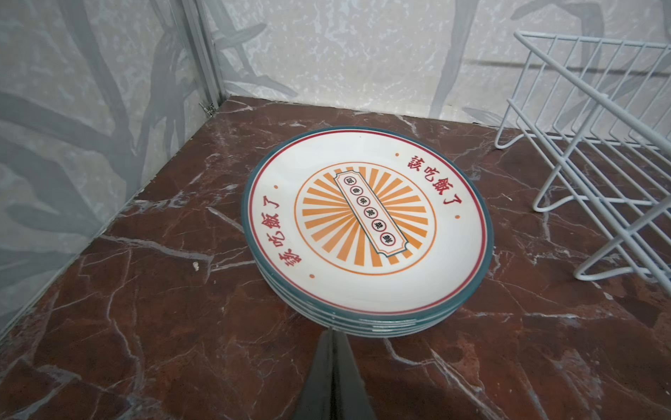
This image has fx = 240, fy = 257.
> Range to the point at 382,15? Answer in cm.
Close to 33.5 cm.
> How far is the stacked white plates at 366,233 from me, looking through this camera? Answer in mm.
About 196 mm from the camera.
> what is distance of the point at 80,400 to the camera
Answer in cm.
It's roughly 13.9 cm from the lens.
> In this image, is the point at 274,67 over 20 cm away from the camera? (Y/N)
Y
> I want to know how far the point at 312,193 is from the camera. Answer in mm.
I'd say 221 mm.
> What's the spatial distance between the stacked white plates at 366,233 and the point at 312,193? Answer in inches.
I'd say 2.4 in.
